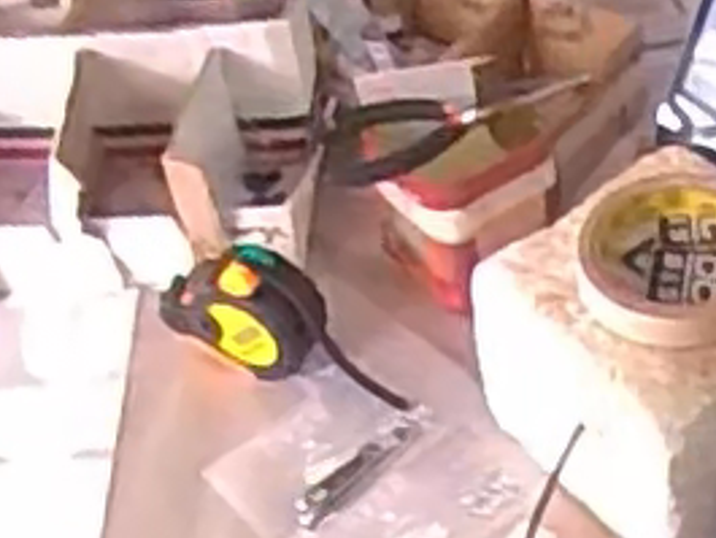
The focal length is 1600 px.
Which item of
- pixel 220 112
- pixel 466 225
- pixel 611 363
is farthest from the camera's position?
pixel 220 112

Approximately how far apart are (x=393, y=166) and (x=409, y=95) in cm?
5.1

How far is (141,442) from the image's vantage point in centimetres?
89.3

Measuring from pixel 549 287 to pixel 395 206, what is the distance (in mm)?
154

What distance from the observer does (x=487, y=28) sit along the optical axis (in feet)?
3.417

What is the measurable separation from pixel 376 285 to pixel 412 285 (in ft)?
0.100

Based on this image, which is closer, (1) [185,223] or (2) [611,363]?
(2) [611,363]

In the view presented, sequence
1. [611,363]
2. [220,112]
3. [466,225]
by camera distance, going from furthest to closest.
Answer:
[220,112]
[466,225]
[611,363]

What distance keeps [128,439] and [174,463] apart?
0.051 m

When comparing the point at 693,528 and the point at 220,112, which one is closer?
the point at 693,528

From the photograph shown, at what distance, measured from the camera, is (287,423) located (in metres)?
0.862

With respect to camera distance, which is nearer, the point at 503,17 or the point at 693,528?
the point at 693,528

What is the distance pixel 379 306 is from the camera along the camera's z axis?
0.927 meters

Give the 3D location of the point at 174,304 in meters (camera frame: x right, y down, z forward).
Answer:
(-0.099, 0.019, 0.885)

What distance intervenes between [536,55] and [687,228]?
290 mm

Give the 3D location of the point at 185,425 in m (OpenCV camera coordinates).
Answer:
(-0.094, 0.085, 0.887)

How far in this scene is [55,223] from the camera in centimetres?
90.9

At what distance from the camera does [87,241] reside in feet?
3.036

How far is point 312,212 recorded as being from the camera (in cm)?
93.3

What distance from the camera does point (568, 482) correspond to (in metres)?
0.773

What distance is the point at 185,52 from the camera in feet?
3.180

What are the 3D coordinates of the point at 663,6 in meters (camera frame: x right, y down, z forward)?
(0.220, -0.190, 1.144)
